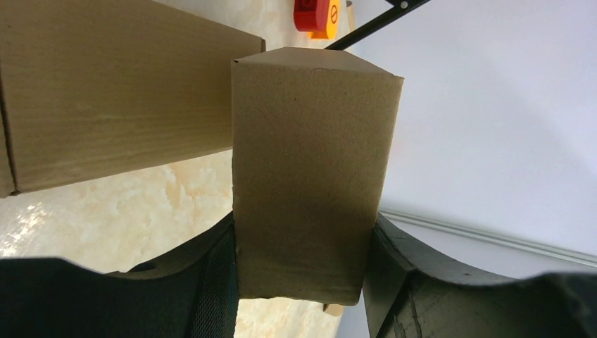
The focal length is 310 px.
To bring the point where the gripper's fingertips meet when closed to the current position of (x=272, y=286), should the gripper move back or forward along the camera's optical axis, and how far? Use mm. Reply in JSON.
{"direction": "back", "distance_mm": 30}

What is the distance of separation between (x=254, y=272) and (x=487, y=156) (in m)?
0.792

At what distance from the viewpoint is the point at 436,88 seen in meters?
0.648

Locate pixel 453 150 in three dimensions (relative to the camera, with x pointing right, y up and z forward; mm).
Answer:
(383, 48, 776)

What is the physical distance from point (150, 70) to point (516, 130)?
2.408 ft

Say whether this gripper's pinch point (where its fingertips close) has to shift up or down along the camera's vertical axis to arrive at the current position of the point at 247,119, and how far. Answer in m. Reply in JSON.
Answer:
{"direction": "up", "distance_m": 0.035}

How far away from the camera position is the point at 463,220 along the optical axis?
1006mm

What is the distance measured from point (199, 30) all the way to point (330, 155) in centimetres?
14.5

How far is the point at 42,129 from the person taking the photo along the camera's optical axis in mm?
127

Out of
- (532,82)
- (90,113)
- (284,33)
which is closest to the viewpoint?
(90,113)

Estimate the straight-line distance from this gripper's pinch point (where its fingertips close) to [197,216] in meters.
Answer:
0.180

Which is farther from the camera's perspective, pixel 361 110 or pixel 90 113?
pixel 90 113

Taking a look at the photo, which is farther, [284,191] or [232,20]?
[232,20]

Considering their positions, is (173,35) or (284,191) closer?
(284,191)

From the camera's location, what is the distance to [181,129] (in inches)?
7.69

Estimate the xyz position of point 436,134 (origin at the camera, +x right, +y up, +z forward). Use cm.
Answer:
(33.1, 8.7, 75.3)

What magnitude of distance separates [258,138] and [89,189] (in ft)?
0.538

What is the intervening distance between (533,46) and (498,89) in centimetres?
10.0

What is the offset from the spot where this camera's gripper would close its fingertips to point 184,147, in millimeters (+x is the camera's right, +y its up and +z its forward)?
(-79, 33, 50)

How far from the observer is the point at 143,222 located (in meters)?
0.241

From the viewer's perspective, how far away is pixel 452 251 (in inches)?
41.63

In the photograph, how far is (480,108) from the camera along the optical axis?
64.5 cm

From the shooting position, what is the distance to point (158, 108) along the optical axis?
0.176 meters

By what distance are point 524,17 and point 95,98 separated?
601 millimetres

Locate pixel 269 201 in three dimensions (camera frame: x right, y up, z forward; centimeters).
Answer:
(-1.2, -1.1, 10.5)

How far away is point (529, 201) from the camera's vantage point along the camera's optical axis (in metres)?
0.816

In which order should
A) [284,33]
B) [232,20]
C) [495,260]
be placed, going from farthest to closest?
[495,260] → [284,33] → [232,20]
